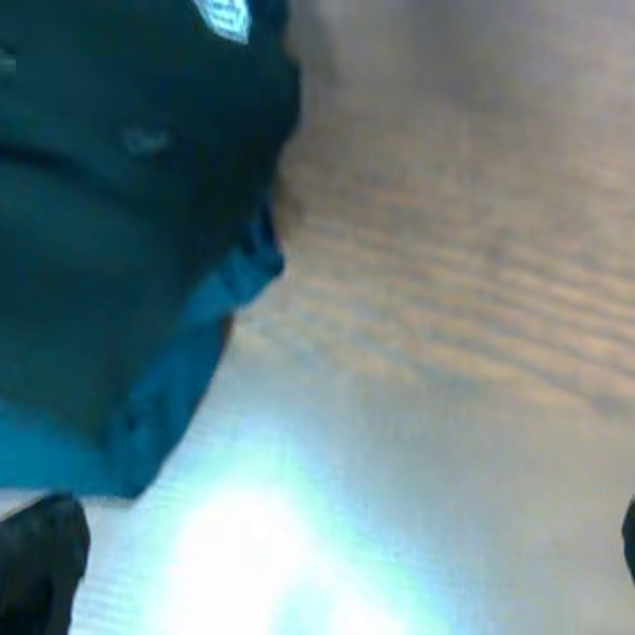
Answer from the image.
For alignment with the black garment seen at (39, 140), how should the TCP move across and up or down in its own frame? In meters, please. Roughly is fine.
Left: 0.09 meters, then up: 0.05 meters

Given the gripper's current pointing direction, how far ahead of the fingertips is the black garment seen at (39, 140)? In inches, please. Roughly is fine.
4 inches

